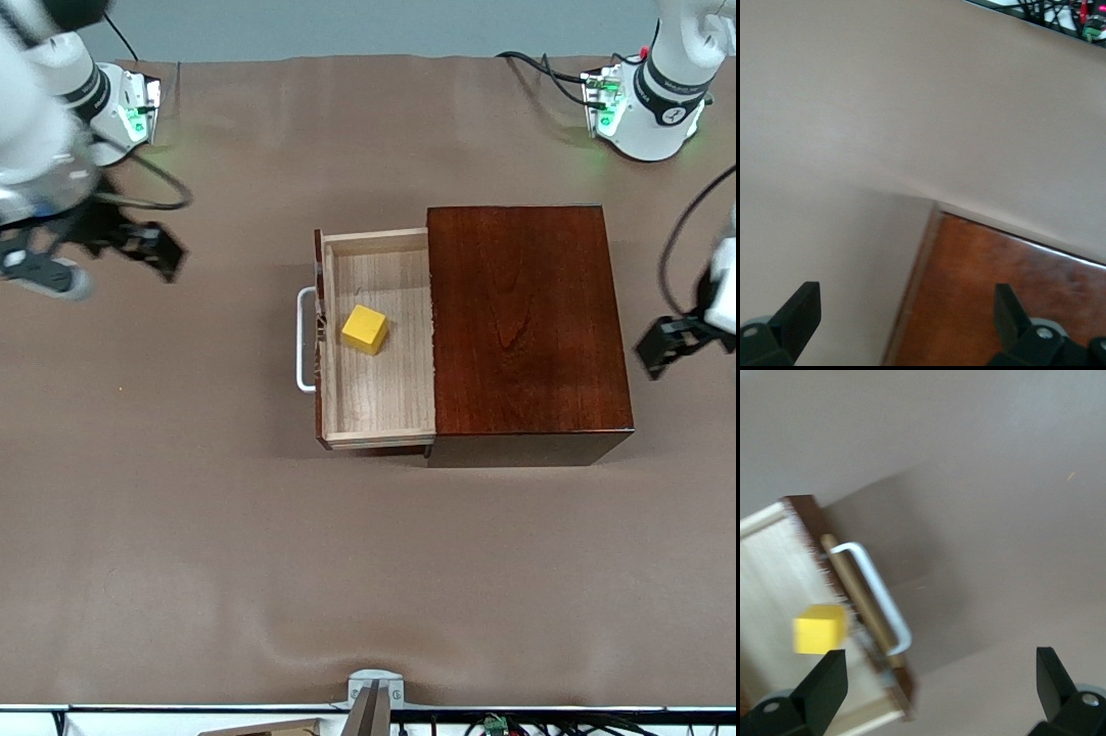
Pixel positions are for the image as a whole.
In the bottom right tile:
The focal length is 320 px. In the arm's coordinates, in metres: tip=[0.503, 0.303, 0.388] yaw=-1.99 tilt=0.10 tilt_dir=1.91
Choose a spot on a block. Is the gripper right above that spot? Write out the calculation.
Block: at (820, 629)
Spot straight below the gripper: (970, 530)
Gap right in the image ≈ -0.192 m
Gap up in the image ≈ -0.105 m
Image right, in the arm's axes = (cos(yaw), sin(yaw)) = (cos(-1.99), sin(-1.99)) = (-0.407, -0.913)
Image up, in the arm's axes = (-sin(yaw), cos(yaw)) = (0.913, -0.407)
Move = gap right × image right + gap up × image up = -0.192 × (-0.407, -0.913) + (-0.105) × (0.913, -0.407) = (-0.018, 0.218) m
New position = tip + move = (0.503, 0.303) + (-0.018, 0.218) = (0.485, 0.521) m
Distance to move = √((-0.018)² + 0.218²) = 0.219 m
Lined up (within 0.02 m)? 0.219 ≥ 0.02, so no
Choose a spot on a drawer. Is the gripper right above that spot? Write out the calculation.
Drawer: at (743, 586)
Spot straight below the gripper: (970, 530)
Gap right in the image ≈ -0.319 m
Gap up in the image ≈ -0.059 m
Image right, in the arm's axes = (cos(yaw), sin(yaw)) = (cos(-1.99), sin(-1.99)) = (-0.407, -0.913)
Image up, in the arm's axes = (-sin(yaw), cos(yaw)) = (0.913, -0.407)
Move = gap right × image right + gap up × image up = -0.319 × (-0.407, -0.913) + (-0.059) × (0.913, -0.407) = (0.076, 0.315) m
New position = tip + move = (0.503, 0.303) + (0.076, 0.315) = (0.579, 0.618) m
Distance to move = √(0.076² + 0.315²) = 0.324 m
Lined up (within 0.02 m)? 0.324 ≥ 0.02, so no
